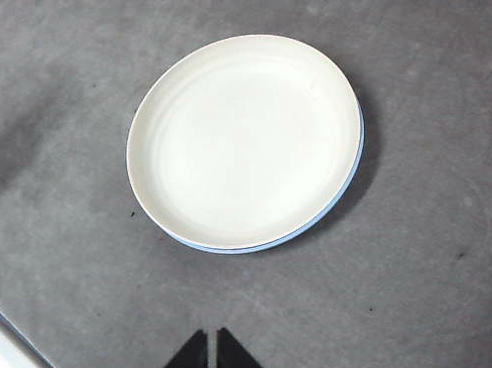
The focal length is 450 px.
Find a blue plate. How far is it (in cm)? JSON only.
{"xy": [340, 188], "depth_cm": 34.2}
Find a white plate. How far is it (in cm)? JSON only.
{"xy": [244, 137], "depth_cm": 41.0}
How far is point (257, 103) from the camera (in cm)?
41.6
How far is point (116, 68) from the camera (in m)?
0.51
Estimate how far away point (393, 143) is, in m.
0.36
